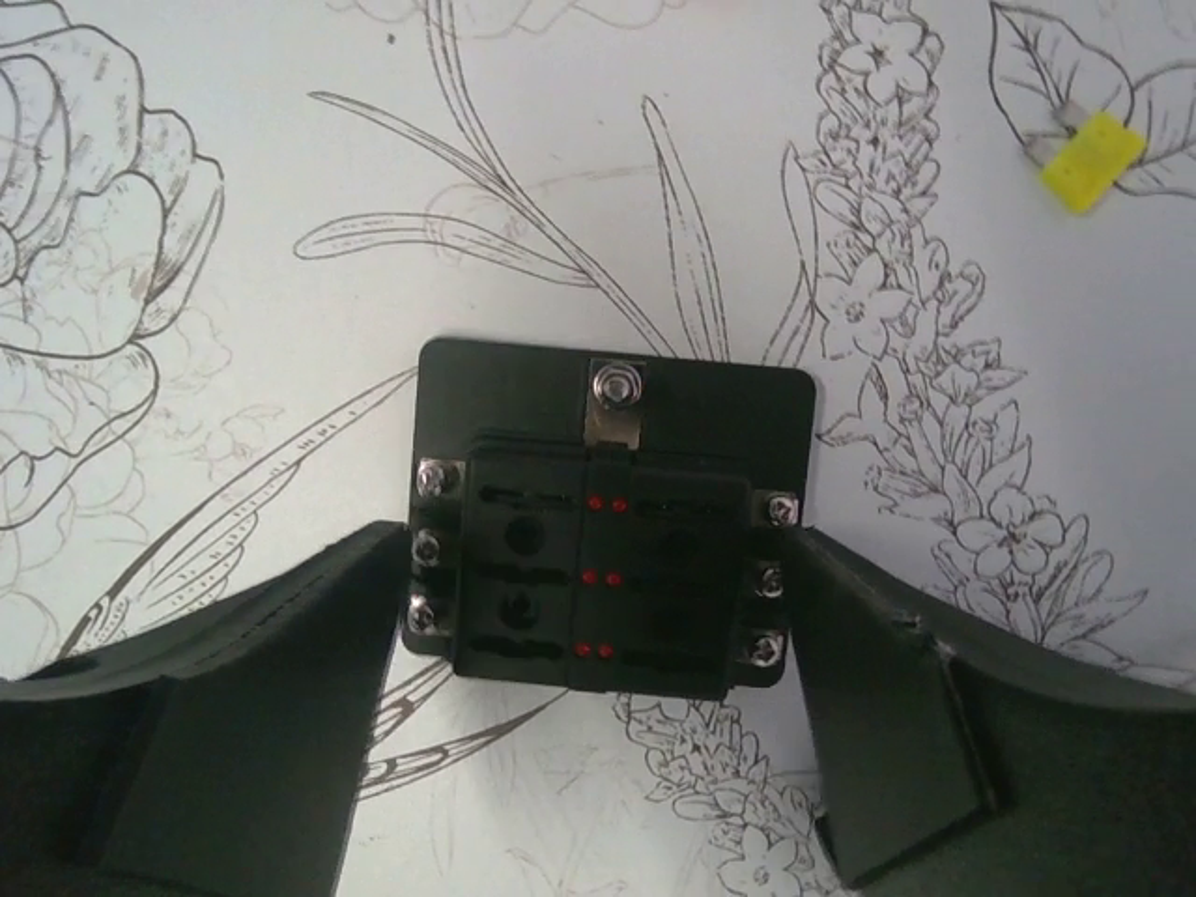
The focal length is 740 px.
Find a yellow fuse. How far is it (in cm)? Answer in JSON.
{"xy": [1090, 163], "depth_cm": 15.5}
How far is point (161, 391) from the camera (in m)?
0.164
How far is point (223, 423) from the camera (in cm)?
16.5
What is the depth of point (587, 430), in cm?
15.5
